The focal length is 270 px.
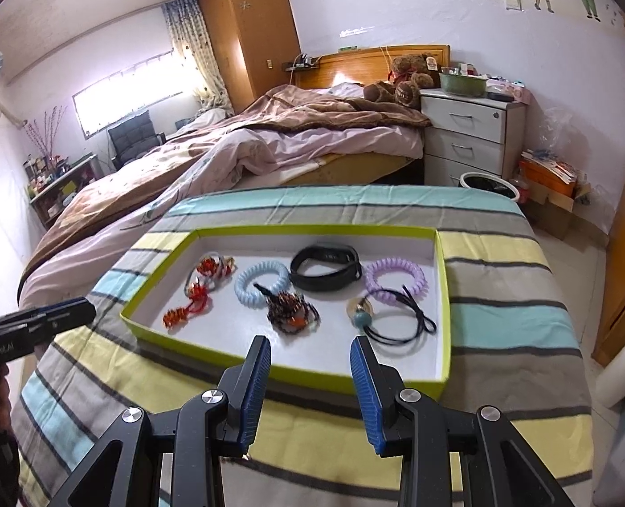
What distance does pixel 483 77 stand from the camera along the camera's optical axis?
918mm

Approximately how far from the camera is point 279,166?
0.87 m

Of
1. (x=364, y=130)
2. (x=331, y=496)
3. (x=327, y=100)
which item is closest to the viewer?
(x=331, y=496)

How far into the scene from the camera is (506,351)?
154mm

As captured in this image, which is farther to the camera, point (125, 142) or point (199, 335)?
point (125, 142)

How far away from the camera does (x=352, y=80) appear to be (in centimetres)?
169.3

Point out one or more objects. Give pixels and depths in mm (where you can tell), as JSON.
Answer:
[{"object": "blue coil hair tie", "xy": [250, 299]}, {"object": "black wristband", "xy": [326, 262], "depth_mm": 270}, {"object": "purple coil tie", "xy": [394, 274]}, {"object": "shallow lime-green box", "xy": [444, 289], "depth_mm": 179}, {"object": "striped cloth", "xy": [511, 298], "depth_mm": 191}, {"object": "bead", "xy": [395, 322], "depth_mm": 200}]

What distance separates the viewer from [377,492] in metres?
0.11

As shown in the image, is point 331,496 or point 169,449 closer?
point 169,449

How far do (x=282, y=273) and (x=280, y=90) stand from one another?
222.7cm

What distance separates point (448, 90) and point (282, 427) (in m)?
1.23

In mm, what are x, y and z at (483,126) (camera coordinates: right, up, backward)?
(661, 511, -832)

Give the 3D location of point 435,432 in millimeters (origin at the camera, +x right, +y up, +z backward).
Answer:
(34, -47, -57)

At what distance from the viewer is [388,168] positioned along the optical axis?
3.557 feet

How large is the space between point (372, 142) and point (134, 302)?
94.5cm

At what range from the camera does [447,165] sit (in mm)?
1077

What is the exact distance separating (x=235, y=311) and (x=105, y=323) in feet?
0.60

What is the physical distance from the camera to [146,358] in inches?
8.24
